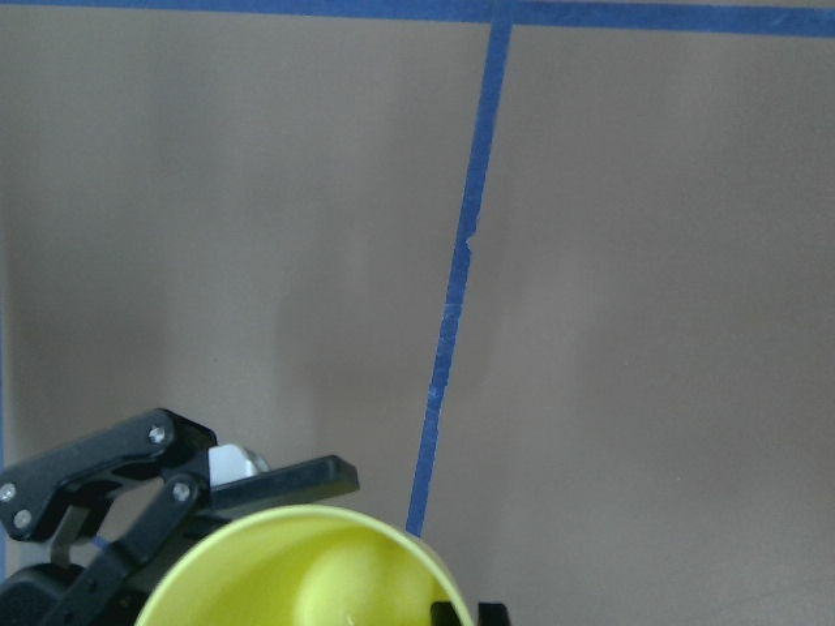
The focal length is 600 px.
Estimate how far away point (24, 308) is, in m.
0.469
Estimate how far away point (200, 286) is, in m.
0.380
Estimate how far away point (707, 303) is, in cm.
25.1
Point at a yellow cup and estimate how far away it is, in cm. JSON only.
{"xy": [308, 564], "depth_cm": 20.3}
